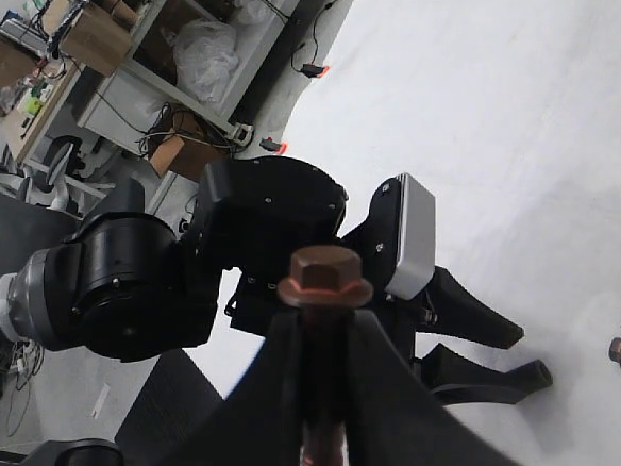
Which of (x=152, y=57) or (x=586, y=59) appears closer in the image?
(x=586, y=59)

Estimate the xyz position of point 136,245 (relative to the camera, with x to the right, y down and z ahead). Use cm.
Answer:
(-9.1, 0.6, 27.6)

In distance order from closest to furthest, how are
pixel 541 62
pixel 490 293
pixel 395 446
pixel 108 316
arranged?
1. pixel 395 446
2. pixel 108 316
3. pixel 490 293
4. pixel 541 62

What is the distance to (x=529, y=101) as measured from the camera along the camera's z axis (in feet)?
1.493

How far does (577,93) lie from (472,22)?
0.576 feet

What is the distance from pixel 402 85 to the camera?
59.4 cm

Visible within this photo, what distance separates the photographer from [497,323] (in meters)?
0.278

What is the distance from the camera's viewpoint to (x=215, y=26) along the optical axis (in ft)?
7.815

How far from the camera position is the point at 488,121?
0.479 m

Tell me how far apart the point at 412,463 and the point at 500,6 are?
0.561 m

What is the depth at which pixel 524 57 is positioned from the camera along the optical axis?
0.479m

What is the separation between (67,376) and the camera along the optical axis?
8.986 feet

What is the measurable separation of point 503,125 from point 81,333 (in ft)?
1.246

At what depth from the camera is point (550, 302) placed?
0.372 m

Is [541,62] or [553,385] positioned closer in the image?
[553,385]

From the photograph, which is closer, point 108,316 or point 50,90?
point 108,316

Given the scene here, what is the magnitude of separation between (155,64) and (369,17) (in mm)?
1877

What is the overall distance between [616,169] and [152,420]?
0.590 meters

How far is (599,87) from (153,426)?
613 mm

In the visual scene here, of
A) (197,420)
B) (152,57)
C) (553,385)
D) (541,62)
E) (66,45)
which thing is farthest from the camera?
(152,57)

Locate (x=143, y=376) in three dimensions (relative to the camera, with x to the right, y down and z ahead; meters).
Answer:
(-0.683, 0.582, 2.190)

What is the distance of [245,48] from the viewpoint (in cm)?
234.3

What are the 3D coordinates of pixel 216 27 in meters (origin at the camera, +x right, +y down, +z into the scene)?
(-0.434, -0.949, 2.384)
